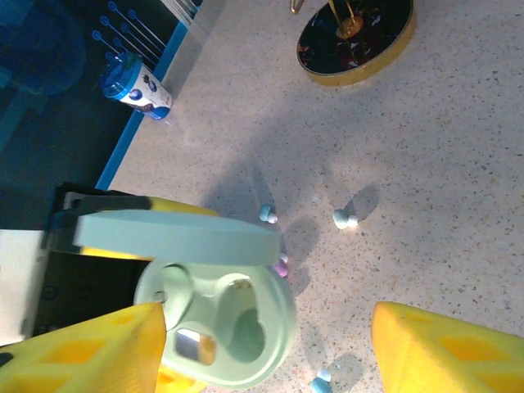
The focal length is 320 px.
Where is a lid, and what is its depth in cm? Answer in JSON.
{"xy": [169, 237], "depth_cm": 6.9}
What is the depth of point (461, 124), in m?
0.315
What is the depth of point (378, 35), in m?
0.386
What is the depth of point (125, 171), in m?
0.631
